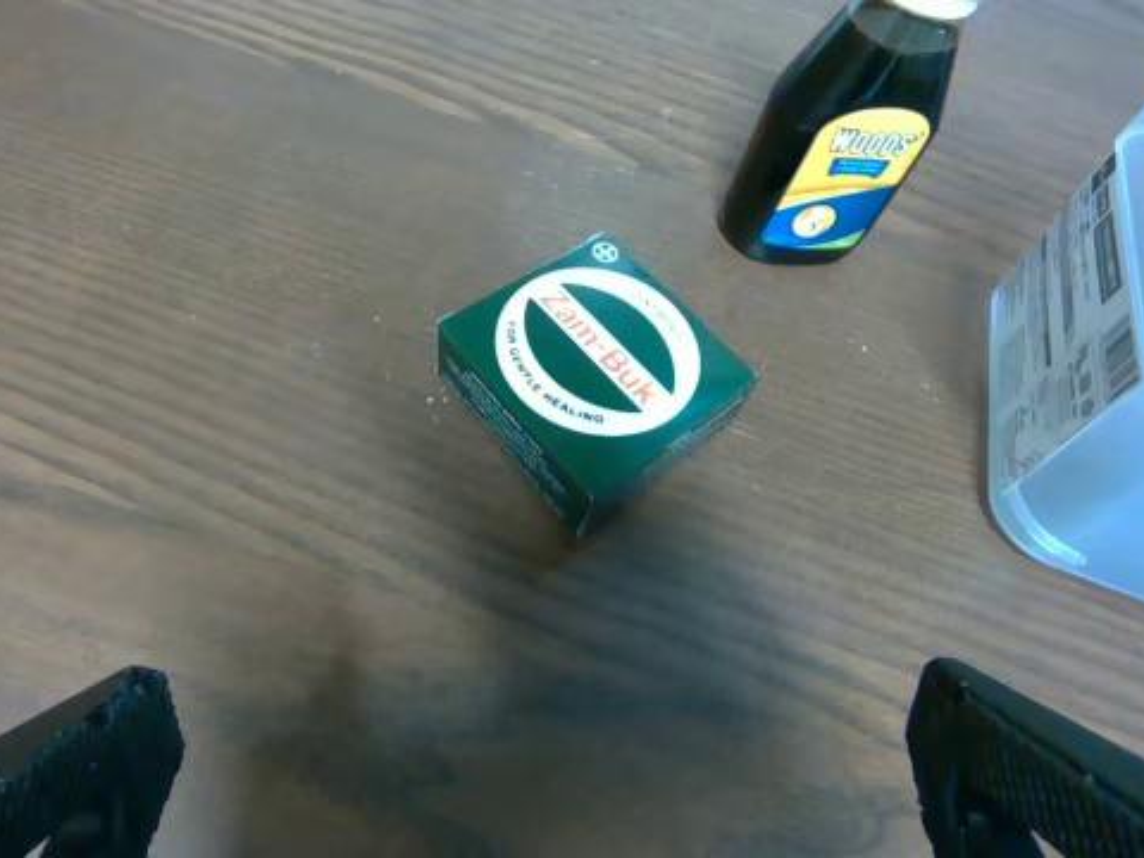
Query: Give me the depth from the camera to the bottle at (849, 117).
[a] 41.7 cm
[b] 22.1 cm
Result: b
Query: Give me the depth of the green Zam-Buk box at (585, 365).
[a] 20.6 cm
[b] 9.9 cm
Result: a
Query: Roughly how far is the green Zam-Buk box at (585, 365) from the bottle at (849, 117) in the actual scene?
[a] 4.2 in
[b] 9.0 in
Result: a
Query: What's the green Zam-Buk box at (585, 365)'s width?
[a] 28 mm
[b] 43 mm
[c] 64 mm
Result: c
